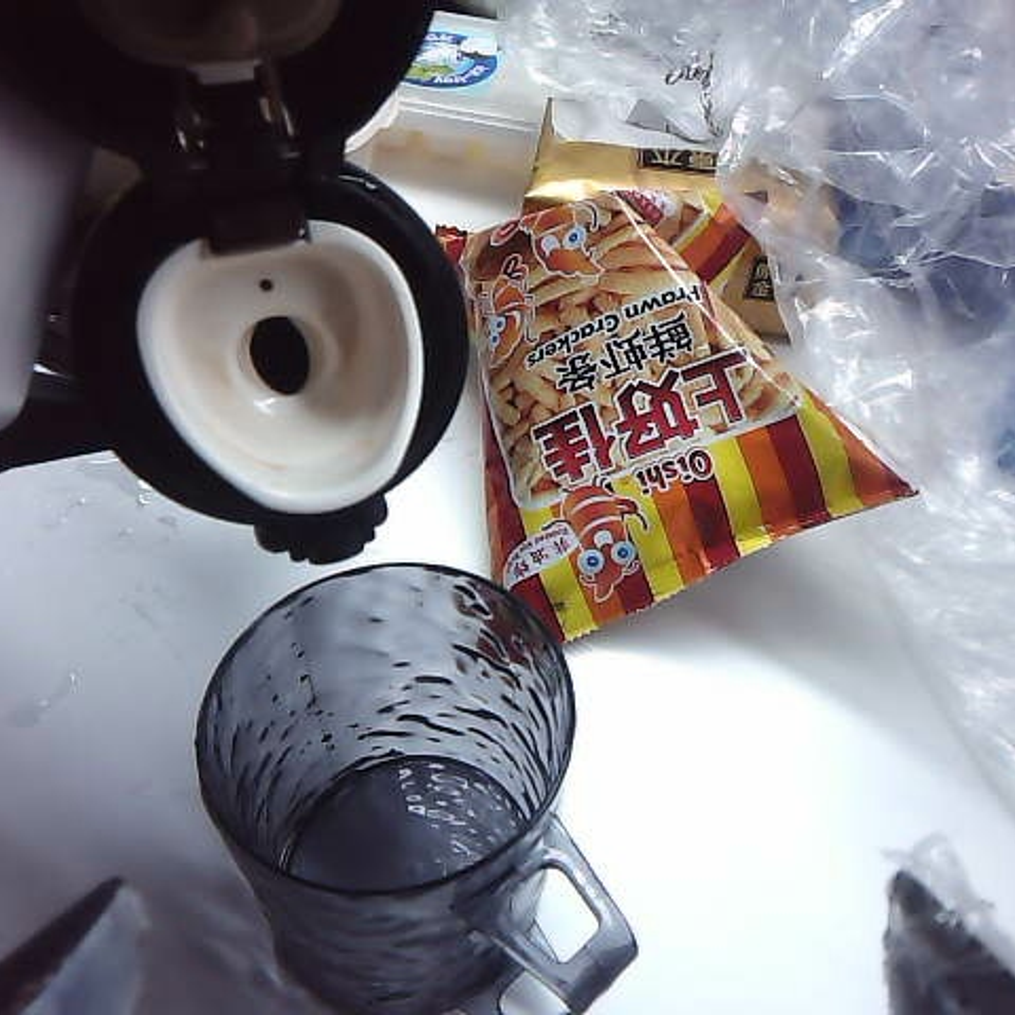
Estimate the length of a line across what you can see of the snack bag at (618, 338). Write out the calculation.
Physical span ≈ 14.5 cm
Edge pixels: (561, 206), (717, 567)
Apparent span = √((717 − 561)² + (567 − 206)²) = 393 px
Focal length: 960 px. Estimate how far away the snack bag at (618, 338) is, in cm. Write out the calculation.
Depth = focal length × physical span / apparent span = 960 × 14.5 / 393 = 35.4 cm
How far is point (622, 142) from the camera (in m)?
0.434
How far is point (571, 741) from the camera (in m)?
0.198
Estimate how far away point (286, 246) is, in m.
0.143
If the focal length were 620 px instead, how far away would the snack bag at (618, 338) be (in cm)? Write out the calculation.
Depth = focal length × physical span / apparent span = 620 × 14.5 / 393 = 22.9 cm
